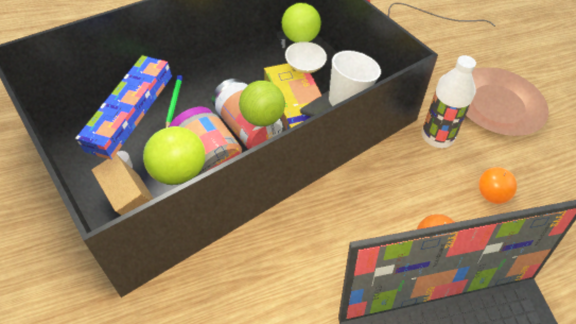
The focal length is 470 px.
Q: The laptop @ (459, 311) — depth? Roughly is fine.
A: 68 cm
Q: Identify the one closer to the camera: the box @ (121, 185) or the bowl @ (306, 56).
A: the box
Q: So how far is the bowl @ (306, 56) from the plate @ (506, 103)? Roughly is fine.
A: 43 cm
